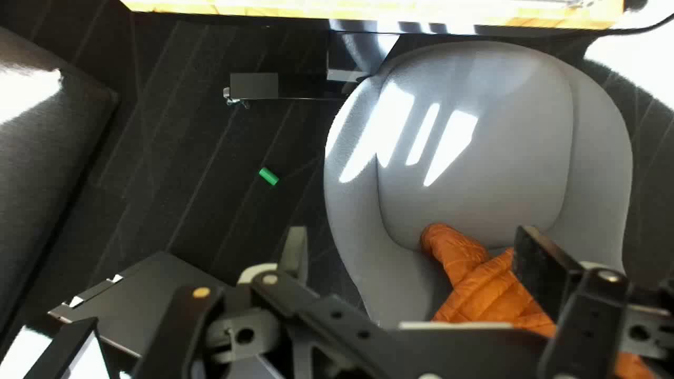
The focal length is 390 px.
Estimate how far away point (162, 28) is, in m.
1.160
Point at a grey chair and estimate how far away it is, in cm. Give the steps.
Location: (490, 137)
Edges: (326, 206), (628, 134)
Size in pixels = √((628 − 326)² + (206 − 134)²) = 310 px
True size ≈ 70.4 cm
Depth = focal length × true size / size in pixels = 390 × 70.4 / 310 = 88.6 cm
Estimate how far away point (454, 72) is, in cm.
85.1
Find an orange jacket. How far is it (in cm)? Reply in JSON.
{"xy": [485, 279], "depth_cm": 69.9}
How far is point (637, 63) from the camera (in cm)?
124.9
